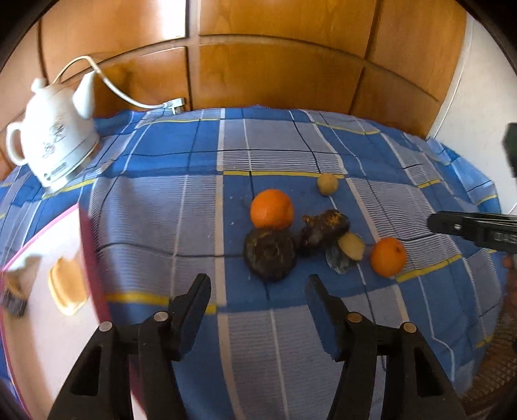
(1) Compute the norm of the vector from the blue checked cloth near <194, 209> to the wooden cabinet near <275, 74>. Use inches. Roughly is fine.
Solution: 14 inches
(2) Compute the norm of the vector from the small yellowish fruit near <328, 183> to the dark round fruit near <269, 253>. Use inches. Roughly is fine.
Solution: 5 inches
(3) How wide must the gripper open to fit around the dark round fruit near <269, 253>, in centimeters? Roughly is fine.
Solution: 4 centimeters
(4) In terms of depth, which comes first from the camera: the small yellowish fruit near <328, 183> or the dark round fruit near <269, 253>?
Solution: the dark round fruit
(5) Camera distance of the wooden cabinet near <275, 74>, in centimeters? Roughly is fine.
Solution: 33 centimeters
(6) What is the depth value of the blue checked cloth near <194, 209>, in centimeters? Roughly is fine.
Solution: 20 centimeters
